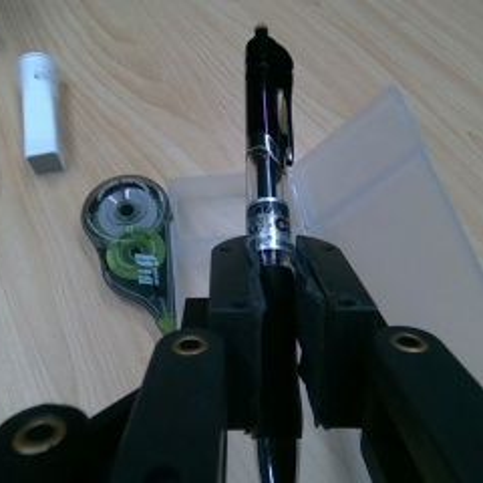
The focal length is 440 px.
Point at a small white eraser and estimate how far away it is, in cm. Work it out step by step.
Pixel: (43, 111)
Edges: (20, 114), (56, 112)
Apparent size = √((56 − 20)² + (114 − 112)²) = 36 px
Real size ≈ 2.2 cm
Depth = focal length × real size ÷ apparent size = 440 × 2.2 ÷ 36 = 26.9 cm
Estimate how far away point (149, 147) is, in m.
0.29
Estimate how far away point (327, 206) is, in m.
0.25
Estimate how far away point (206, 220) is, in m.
0.26
